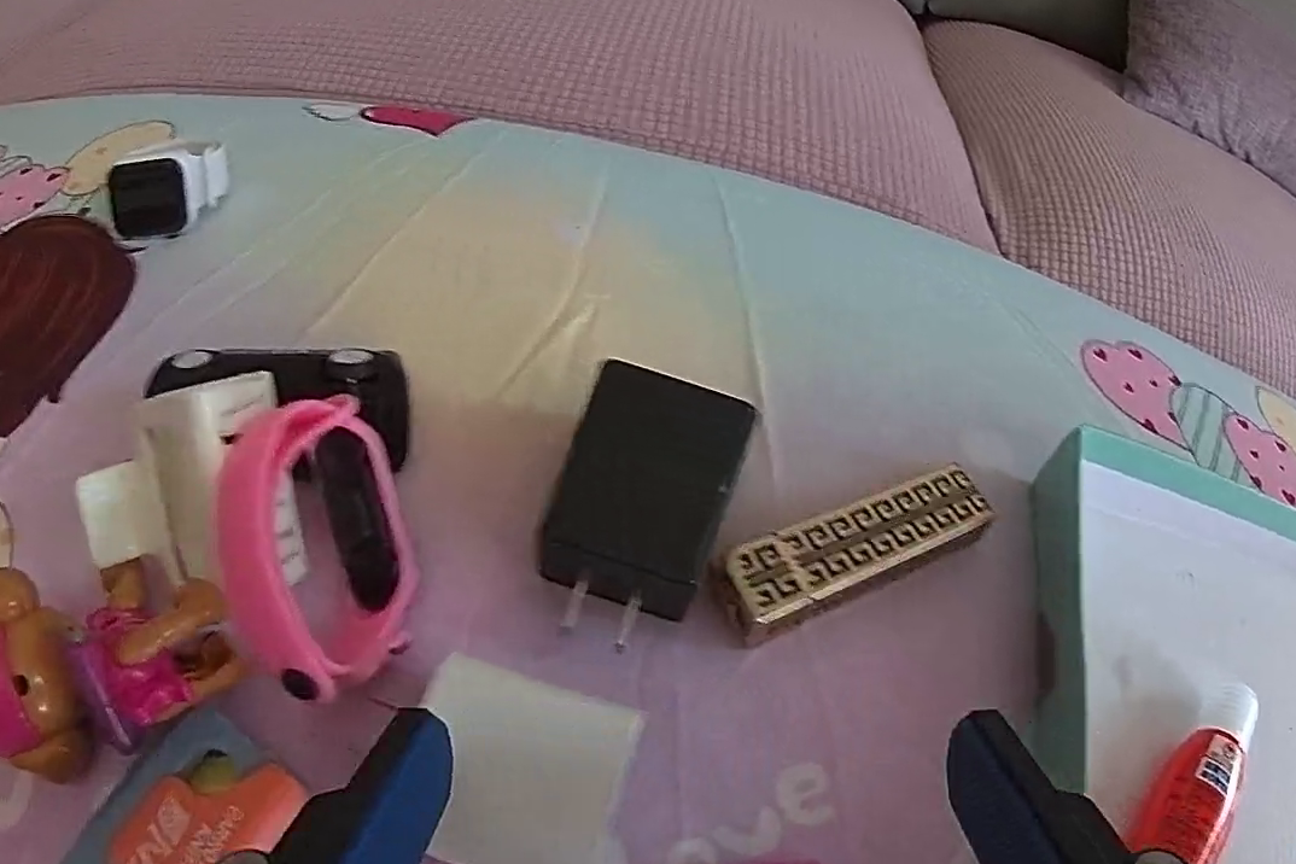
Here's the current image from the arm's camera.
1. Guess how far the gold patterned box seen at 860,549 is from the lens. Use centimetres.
18.2 cm or so.
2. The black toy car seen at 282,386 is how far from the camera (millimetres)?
About 154 mm from the camera.
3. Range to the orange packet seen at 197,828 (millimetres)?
It's about 113 mm away.
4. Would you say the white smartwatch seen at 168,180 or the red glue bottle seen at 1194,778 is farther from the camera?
The white smartwatch is further away.
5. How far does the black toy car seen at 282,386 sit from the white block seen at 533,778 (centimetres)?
10.7 cm or so.
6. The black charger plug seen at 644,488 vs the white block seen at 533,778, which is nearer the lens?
The white block, it seems.
